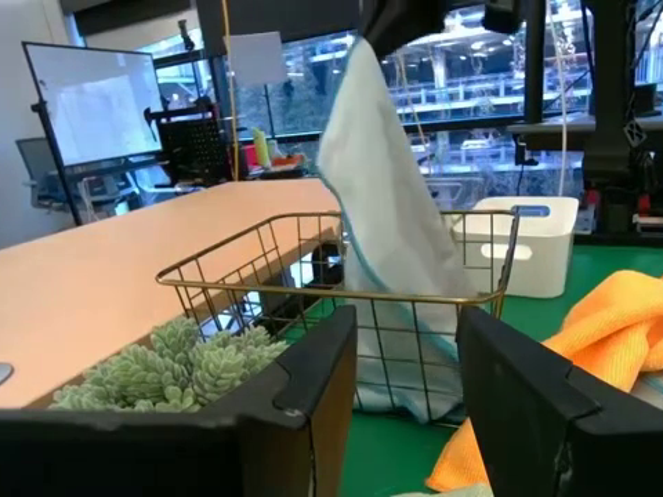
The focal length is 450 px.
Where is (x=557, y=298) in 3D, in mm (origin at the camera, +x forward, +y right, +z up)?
(519, 271, -60)

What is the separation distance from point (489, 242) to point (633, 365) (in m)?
0.248

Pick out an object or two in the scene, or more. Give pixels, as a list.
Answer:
- copper wire basket [323,311]

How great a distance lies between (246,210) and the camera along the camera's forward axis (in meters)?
1.137

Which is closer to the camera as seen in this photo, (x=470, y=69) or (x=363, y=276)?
(x=363, y=276)

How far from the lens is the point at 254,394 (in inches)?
2.57

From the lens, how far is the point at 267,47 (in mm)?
3508

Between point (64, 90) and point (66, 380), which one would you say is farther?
point (64, 90)

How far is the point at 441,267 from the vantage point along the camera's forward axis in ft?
0.994

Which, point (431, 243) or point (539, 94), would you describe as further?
point (539, 94)

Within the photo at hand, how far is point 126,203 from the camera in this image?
3441mm

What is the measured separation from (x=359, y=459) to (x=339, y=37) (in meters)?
3.588

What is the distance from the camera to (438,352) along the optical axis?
0.306 m

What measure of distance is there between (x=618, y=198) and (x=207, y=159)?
217.6 cm

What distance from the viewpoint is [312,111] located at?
3.660 meters

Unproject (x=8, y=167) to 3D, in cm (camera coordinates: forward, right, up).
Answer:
(369.0, -257.0, 64.5)

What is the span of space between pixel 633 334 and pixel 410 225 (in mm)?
161

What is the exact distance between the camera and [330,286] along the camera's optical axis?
2.086 ft
